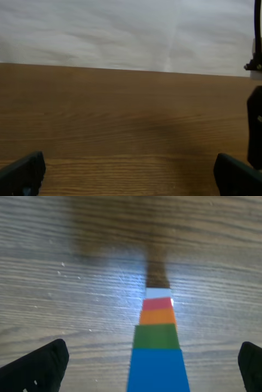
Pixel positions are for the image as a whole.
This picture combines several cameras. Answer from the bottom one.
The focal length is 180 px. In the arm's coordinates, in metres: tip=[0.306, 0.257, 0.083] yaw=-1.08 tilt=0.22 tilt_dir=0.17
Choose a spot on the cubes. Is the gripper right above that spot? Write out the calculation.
Cubes: pixel (157, 343)
Spot straight below the gripper: (153, 348)
Error right in the picture ≈ 0.002 m
Error up in the picture ≈ 0.000 m
Picture right, in the arm's axes = (cos(yaw), sin(yaw)) = (cos(-1.08), sin(-1.08)) = (0.471, -0.882)
Picture up, in the arm's axes = (-sin(yaw), cos(yaw)) = (0.882, 0.471)
Move = error right · picture right + error up · picture up = 0.002 · (0.471, -0.882) + 0.000 · (0.882, 0.471) = (0.001, -0.002) m
New position = tip + move = (0.306, 0.257) + (0.001, -0.002) = (0.307, 0.255) m
Distance to move = √(0.001² + (-0.002)²) = 0.002 m
Lined up (within 0.02 m)? 0.002 < 0.02, so yes
